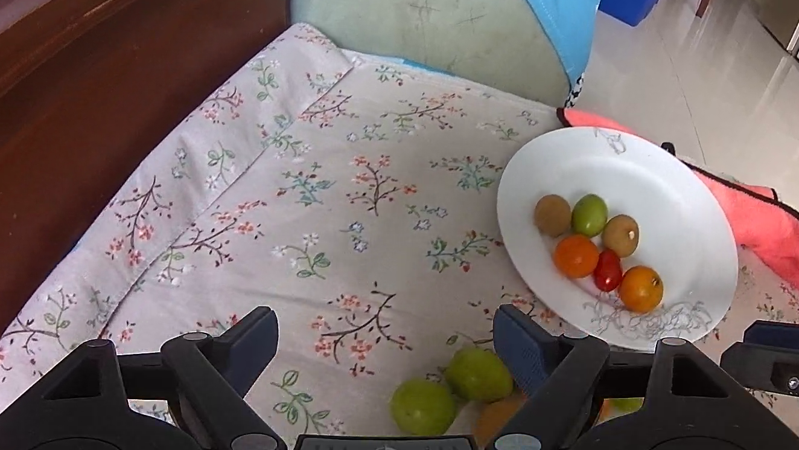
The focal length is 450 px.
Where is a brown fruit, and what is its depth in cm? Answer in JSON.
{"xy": [553, 211], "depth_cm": 29.9}
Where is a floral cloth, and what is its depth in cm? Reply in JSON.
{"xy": [327, 189], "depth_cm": 33.1}
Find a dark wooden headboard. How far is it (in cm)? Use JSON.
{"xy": [36, 105], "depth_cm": 18.5}
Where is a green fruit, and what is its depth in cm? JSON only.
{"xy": [422, 405], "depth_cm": 20.4}
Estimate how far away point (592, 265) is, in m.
0.274
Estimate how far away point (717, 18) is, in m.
2.000
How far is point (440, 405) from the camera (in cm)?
20.6
